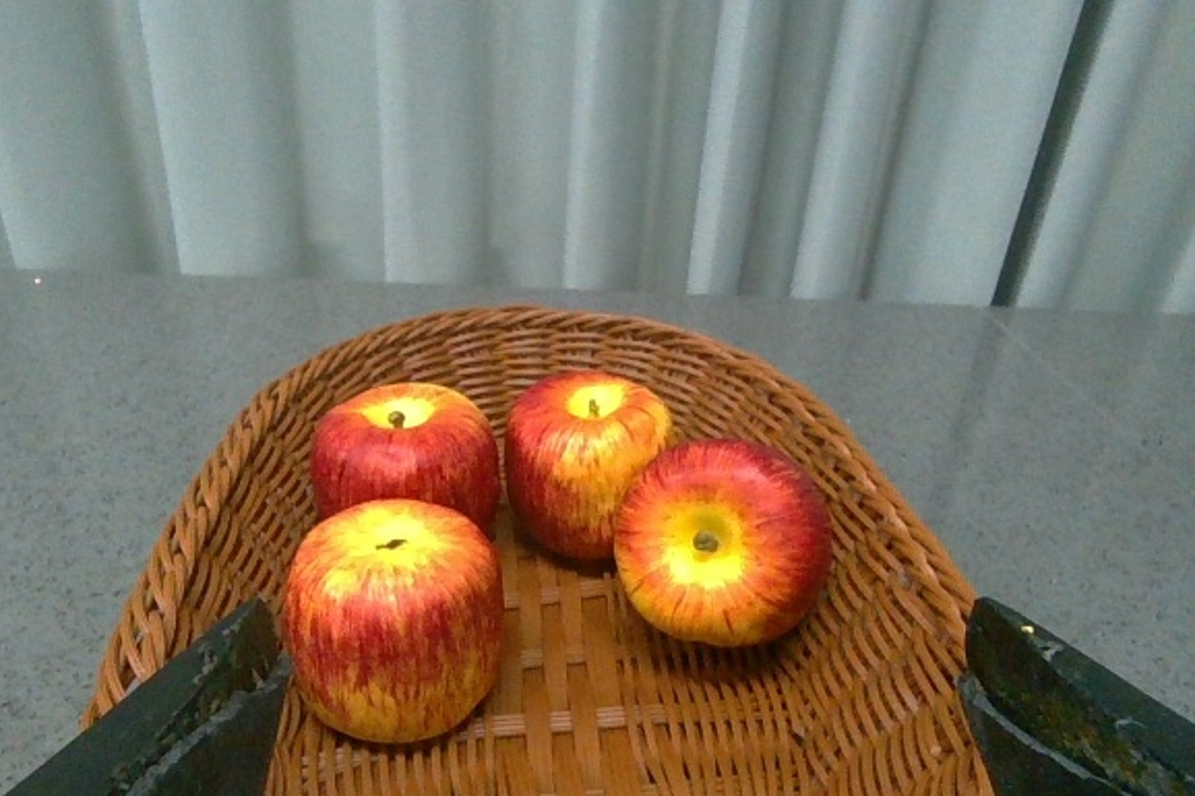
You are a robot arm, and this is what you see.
Looking at the streaked apple at (724, 528), how wide is it, in cm? Format: JSON -> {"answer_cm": 6.8}
In this picture, how far from the camera is the streaked apple at (724, 528), in cm? Format: JSON -> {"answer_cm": 26.0}
Find the distance between the wicker basket and the camera. Answer in cm. Format: JSON -> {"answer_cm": 25.1}
